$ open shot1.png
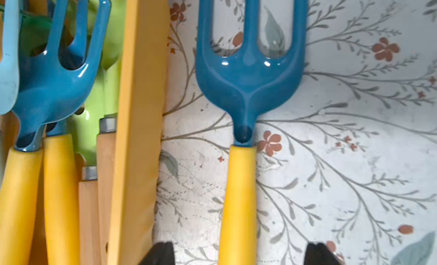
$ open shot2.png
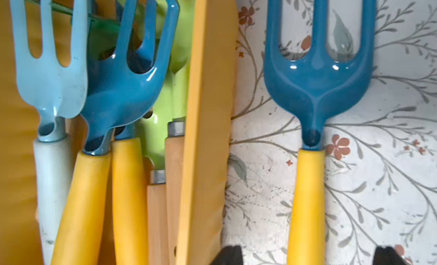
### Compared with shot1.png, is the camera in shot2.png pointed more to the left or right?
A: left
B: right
A

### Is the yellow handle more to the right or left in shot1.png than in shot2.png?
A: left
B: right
A

